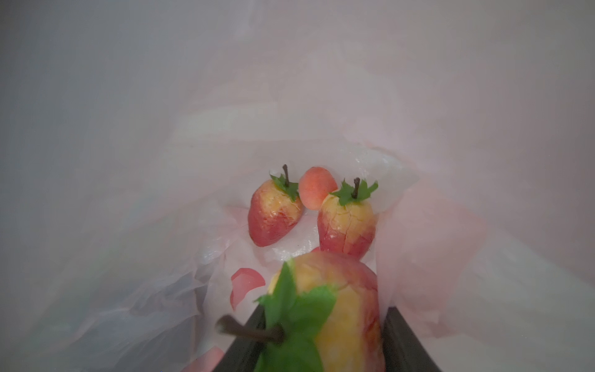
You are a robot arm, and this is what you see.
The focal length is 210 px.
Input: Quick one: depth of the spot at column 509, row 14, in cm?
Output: Looks like 23.8 cm.
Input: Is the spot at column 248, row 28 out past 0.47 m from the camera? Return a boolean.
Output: False
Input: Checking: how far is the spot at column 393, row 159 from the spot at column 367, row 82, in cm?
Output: Best guess: 11.2 cm.
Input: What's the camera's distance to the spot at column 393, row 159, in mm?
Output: The depth is 223 mm.
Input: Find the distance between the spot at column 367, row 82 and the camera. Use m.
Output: Its depth is about 0.271 m.
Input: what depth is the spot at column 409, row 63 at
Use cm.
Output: Close to 25.9 cm.
